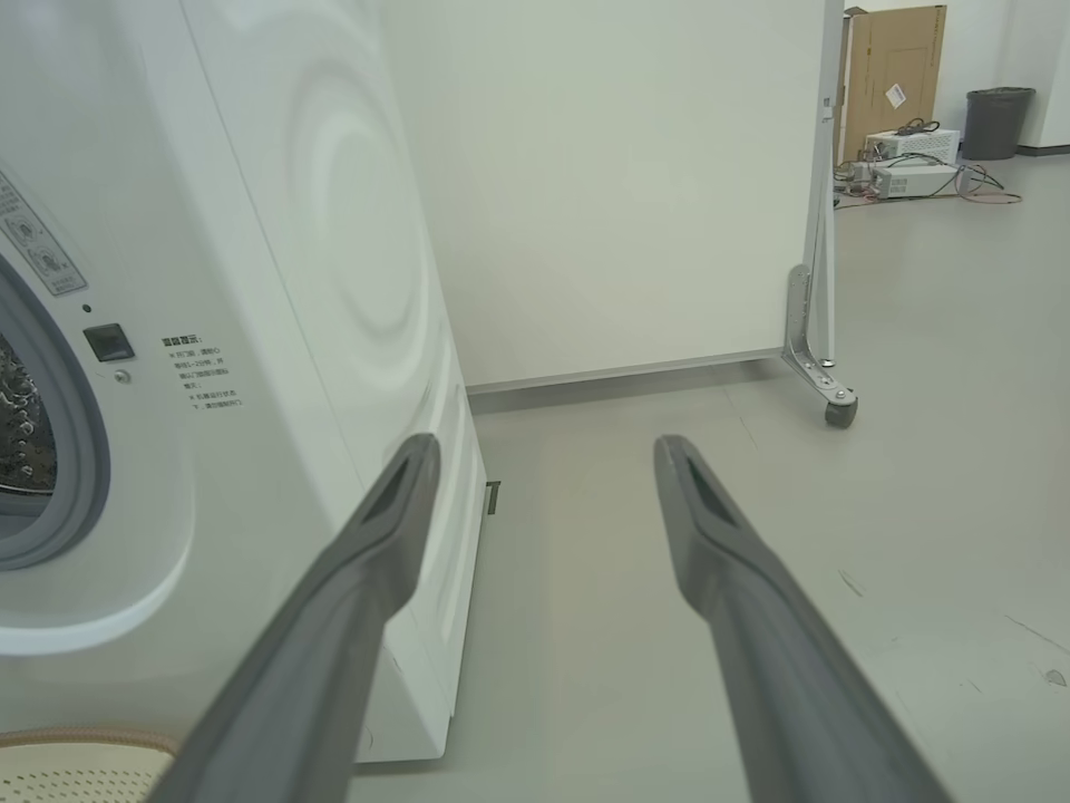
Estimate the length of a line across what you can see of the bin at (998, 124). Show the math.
True span ≈ 39.1 cm
Edge pixels: (965, 119), (1023, 128)
Span in pixels = √((1023 - 965)² + (128 - 119)²) = 59 px
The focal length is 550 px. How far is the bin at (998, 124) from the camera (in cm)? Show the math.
Depth = focal length · true span / span in pixels = 550 · 39.1 / 59 = 364.5 cm
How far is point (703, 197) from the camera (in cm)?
98.5
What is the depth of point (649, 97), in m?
0.901
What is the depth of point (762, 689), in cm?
6.6
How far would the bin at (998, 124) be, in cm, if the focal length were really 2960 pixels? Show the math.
Depth = focal length · true span / span in pixels = 2960 · 39.1 / 59 = 1961.6 cm
